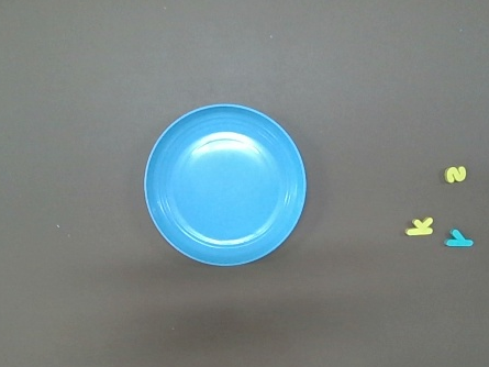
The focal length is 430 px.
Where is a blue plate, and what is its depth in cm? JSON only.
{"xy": [225, 186], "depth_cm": 53.7}
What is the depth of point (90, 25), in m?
0.510
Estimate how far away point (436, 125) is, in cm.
53.4
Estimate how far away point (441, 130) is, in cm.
53.5
